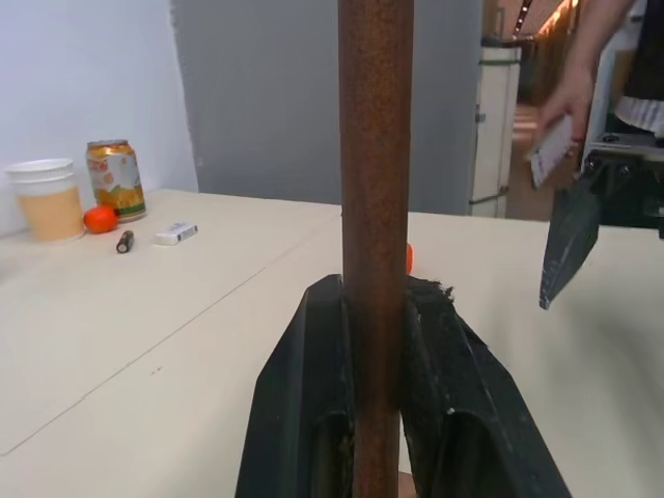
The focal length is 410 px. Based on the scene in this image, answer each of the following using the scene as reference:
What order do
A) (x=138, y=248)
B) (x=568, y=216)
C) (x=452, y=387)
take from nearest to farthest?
(x=452, y=387) < (x=568, y=216) < (x=138, y=248)

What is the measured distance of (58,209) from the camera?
1.822ft

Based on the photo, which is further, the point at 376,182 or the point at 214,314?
the point at 214,314

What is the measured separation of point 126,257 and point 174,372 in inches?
10.64

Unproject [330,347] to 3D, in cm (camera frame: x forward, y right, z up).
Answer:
(6.8, 0.0, -1.6)

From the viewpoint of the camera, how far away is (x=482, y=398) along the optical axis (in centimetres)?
6.0

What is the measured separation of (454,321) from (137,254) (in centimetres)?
51.0

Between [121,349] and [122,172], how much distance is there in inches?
15.10

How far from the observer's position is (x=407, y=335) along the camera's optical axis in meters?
0.077

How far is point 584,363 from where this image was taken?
0.272m

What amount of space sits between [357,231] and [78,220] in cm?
62.4

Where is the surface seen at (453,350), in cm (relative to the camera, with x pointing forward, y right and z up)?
(6.8, 2.0, -1.6)

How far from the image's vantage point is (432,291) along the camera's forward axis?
0.275 feet

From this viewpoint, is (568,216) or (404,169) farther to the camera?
(568,216)

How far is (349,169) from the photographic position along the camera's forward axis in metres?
0.074

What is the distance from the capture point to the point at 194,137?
37.17 inches

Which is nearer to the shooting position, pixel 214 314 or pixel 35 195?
pixel 214 314

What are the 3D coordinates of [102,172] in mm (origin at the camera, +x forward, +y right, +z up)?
(604, -341, 117)

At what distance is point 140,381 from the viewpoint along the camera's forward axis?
0.927 feet

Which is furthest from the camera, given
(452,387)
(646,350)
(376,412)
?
(646,350)

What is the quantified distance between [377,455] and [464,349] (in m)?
0.036

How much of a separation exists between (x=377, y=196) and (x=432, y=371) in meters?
0.031

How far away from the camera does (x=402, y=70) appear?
0.226 feet
